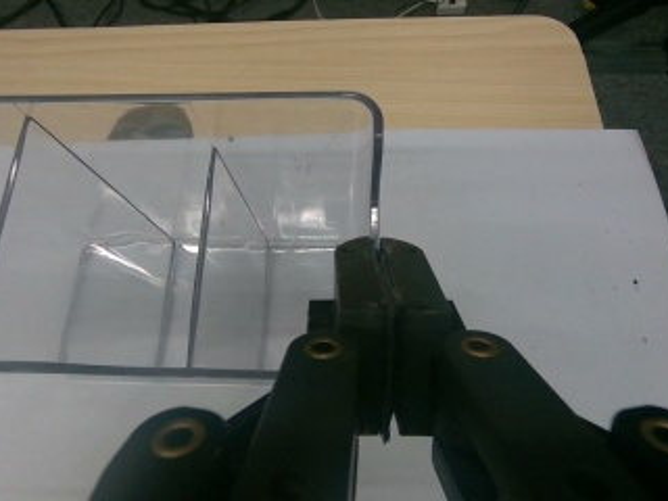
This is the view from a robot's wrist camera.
white sheet visible?
yes
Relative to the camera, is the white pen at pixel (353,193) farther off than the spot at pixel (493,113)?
not in the image
